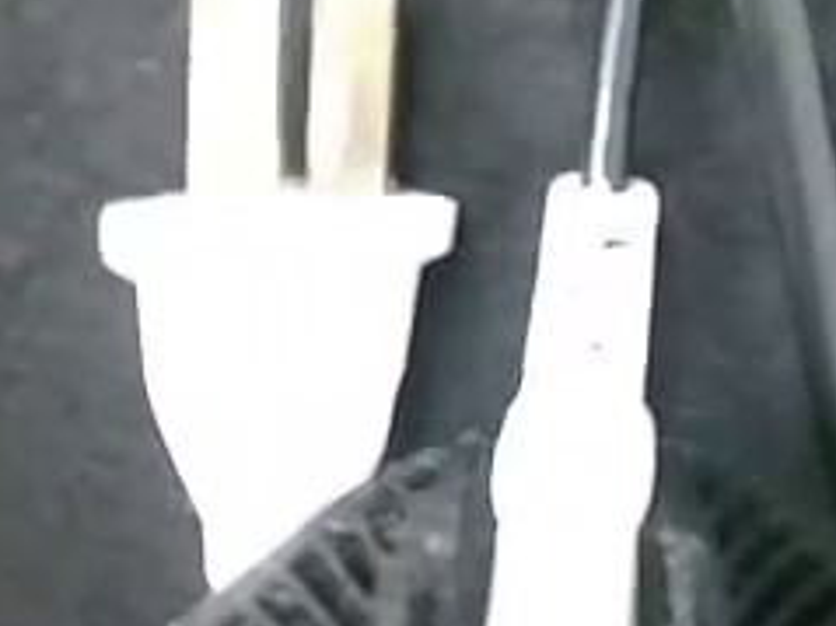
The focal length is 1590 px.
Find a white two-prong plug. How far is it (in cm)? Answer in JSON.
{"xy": [274, 281], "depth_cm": 10.9}
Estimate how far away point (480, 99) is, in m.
0.114
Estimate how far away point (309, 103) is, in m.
0.114
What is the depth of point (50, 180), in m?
0.118
